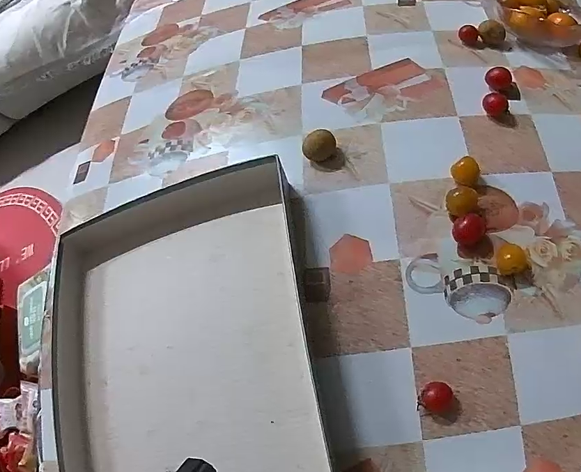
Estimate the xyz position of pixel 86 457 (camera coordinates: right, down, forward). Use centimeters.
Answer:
(-17.6, 16.1, 28.7)

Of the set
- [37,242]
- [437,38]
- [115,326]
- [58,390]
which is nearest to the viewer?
[58,390]

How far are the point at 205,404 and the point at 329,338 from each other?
0.325 ft

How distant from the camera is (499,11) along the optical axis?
358mm

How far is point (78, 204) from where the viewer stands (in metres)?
0.413

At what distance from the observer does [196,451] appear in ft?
0.876

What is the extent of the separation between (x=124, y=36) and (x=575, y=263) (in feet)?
2.017

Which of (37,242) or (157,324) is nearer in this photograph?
(157,324)

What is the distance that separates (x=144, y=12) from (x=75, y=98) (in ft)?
3.642

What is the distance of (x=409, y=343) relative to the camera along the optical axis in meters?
0.270

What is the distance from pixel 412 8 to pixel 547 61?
0.520 feet

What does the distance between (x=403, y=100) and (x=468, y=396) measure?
254 millimetres

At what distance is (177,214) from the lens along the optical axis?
360mm

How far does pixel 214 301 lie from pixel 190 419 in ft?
0.284

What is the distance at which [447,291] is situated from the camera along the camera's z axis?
278 mm

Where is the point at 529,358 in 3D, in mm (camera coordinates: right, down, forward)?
(157, 77, 243)

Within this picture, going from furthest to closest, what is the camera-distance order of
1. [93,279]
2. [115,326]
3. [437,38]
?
[437,38] → [93,279] → [115,326]

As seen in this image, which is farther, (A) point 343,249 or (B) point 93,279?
(B) point 93,279

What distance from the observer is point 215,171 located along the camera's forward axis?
1.086ft

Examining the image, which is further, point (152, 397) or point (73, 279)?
point (73, 279)

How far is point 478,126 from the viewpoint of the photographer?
1.092ft

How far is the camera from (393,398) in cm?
25.6

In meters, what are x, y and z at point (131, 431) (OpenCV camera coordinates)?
(-0.128, 0.137, 0.287)
